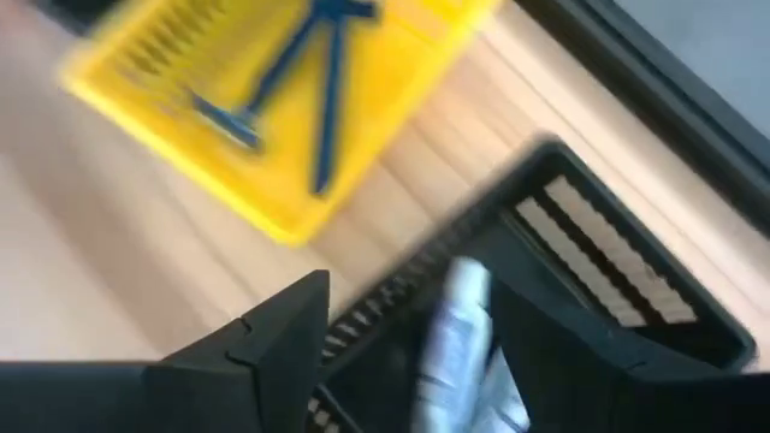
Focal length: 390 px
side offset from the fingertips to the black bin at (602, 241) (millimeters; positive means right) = 82
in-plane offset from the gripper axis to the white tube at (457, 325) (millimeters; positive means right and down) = (19, 38)
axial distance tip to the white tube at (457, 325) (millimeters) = 35
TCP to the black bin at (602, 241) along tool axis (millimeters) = 55
